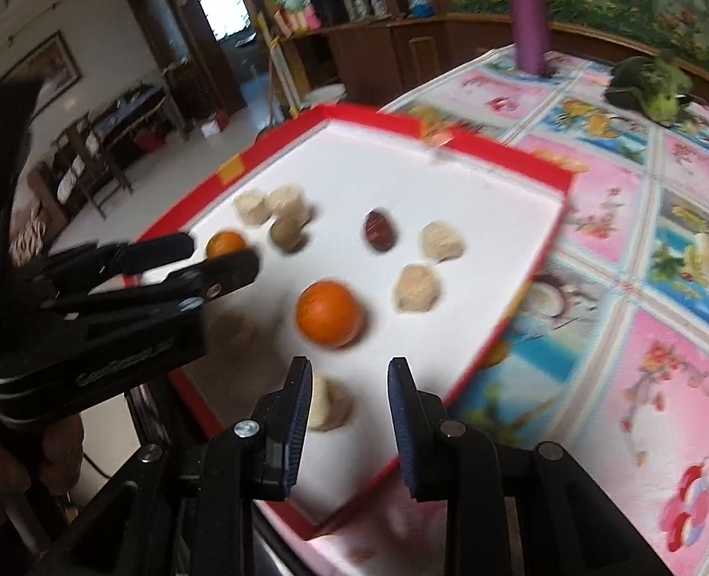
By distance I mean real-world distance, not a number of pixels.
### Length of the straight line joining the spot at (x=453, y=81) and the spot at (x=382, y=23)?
1085 millimetres

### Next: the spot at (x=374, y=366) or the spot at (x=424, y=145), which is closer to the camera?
The spot at (x=374, y=366)

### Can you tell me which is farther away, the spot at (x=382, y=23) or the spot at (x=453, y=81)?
The spot at (x=382, y=23)

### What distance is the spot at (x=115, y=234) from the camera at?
2023 millimetres

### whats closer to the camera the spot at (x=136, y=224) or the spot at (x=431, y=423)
The spot at (x=431, y=423)

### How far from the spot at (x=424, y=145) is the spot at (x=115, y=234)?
2608 millimetres

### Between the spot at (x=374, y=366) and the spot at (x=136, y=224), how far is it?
2488 millimetres

